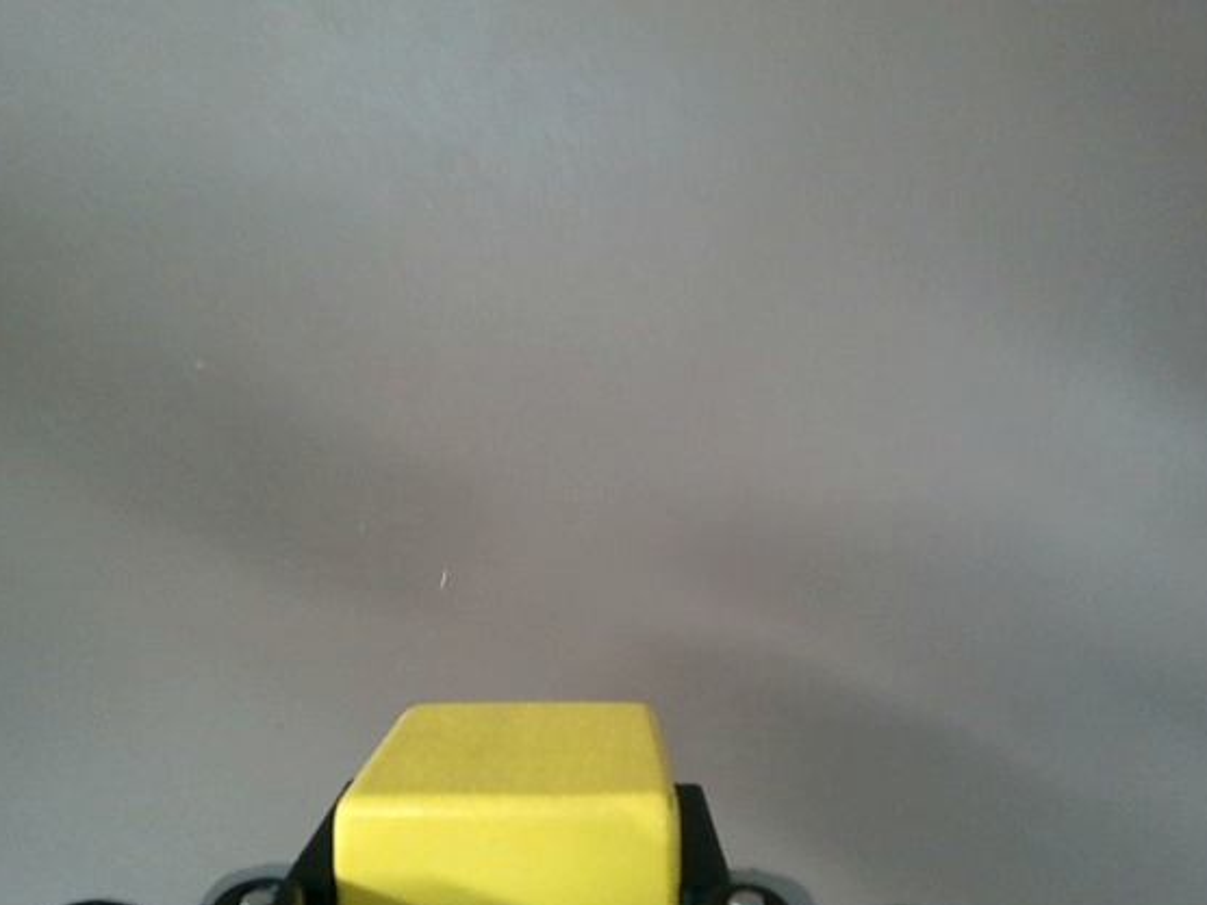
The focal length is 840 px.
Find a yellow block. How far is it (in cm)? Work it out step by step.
Location: (509, 834)
Edges: (337, 872), (678, 872)
Span in the image = 678 - 337 = 341 px
Physical span ~ 5.0 cm
Distance from the camera = focal length * physical span / span in the image = 840 * 5.0 / 341 = 12.3 cm
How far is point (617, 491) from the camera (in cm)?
32.2
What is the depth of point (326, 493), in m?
0.341
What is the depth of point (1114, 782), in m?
0.319
